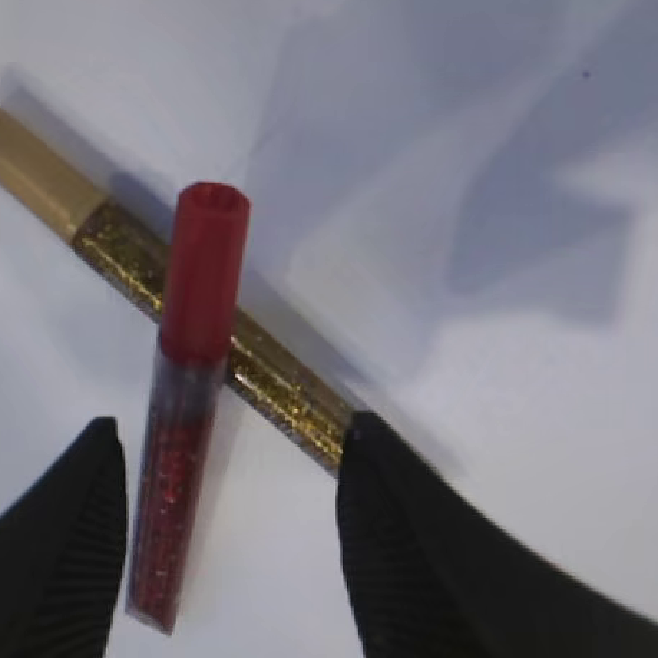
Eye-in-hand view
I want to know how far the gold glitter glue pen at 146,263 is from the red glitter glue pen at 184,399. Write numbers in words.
three centimetres
